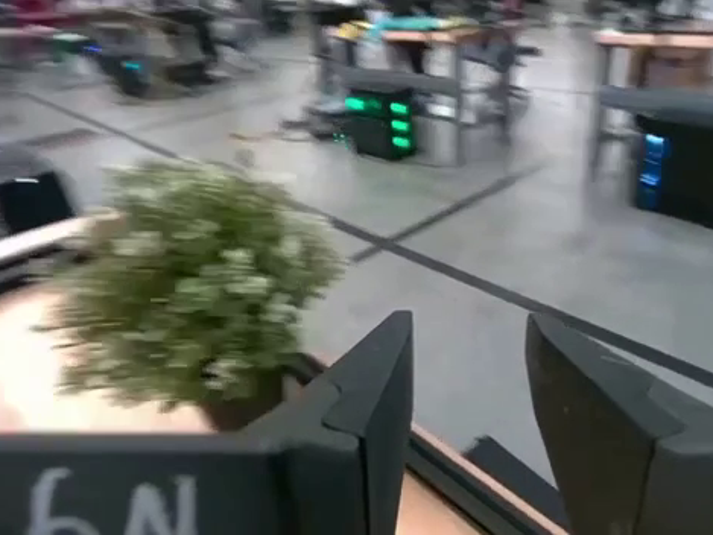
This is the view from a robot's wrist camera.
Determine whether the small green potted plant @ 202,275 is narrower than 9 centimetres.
No.
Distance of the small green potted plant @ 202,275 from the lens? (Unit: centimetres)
28.4 centimetres.
